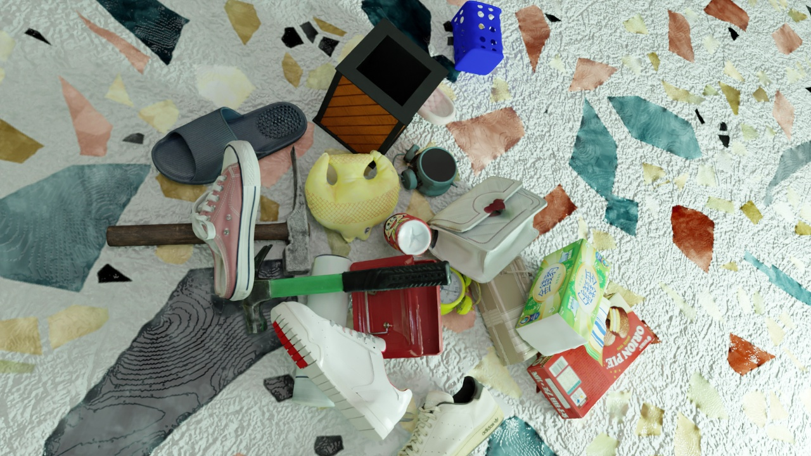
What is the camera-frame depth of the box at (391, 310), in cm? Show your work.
Edges: (397, 255), (397, 358)
Actual span across the line of sight ≈ 16.4 cm
Apparent span = 358 − 255 = 103 px
Focal length ≈ 580 px
Distance = focal length × actual span ÷ apparent span = 580 × 16.4 ÷ 103 = 92.3 cm
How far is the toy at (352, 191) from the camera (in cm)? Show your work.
Edges: (304, 191), (399, 191)
Actual span across the line of sight ≈ 16.0 cm
Apparent span = 399 − 304 = 95 px
Distance = focal length × actual span ÷ apparent span = 580 × 16.0 ÷ 95 = 97.7 cm
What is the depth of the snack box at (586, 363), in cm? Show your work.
Edges: (546, 398), (639, 317)
Actual span across the line of sight ≈ 22.5 cm
Apparent span = √((639 − 546)² + (398 − 317)²) = 123 px
Distance = focal length × actual span ÷ apparent span = 580 × 22.5 ÷ 123 = 106.1 cm
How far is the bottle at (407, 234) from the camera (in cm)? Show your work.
Edges: (383, 234), (431, 234)
Actual span across the line of sight ≈ 8.0 cm
Apparent span = 431 − 383 = 48 px
Distance = focal length × actual span ÷ apparent span = 580 × 8.0 ÷ 48 = 96.7 cm
